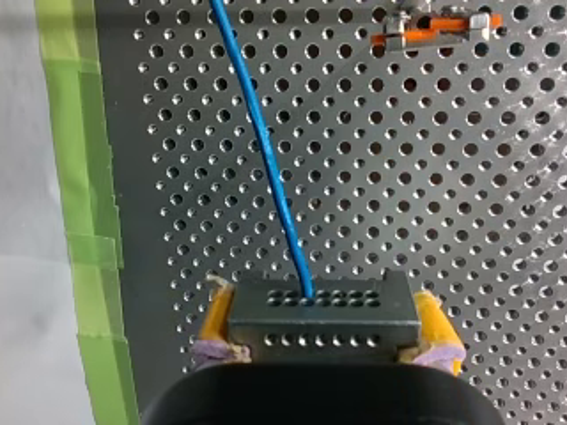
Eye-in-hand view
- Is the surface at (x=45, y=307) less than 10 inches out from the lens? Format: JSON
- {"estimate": false}
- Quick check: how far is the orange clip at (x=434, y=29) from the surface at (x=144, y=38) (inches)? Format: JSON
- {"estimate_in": 9.2}
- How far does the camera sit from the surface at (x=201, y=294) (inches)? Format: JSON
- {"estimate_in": 16.3}
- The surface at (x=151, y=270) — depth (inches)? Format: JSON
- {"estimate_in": 16.3}
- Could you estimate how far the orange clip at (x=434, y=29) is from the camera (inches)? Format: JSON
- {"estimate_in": 6.5}
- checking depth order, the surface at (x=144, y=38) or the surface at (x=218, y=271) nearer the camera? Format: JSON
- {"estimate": "surface at (x=144, y=38)"}
